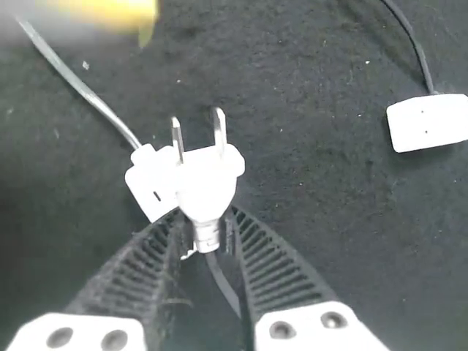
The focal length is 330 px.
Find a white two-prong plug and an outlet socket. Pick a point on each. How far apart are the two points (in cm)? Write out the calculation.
White two-prong plug: pixel (210, 174), depth ≈ 11.3 cm
Outlet socket: pixel (428, 120), depth ≈ 19.3 cm
Difference across the image ≈ 12.5 cm
Depth difference = 19.3 - 11.3 = 8.0 cm
Total distance = sqrt(difference across the image^2 + depth difference^2) = sqrt(12.5^2 + 8.0^2) = 14.8 cm
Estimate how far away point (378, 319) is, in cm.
19.1
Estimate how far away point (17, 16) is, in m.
0.170
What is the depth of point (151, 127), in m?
0.178
